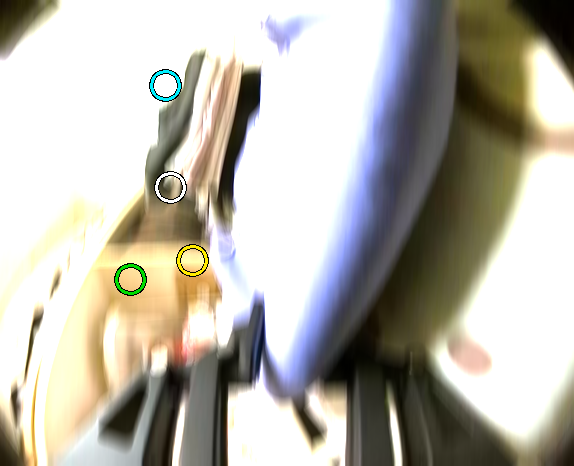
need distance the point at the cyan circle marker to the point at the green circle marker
116.2 centimetres
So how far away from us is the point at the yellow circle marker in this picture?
34.1 centimetres
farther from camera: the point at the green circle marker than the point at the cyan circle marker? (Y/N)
N
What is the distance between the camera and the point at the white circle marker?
31.5 centimetres
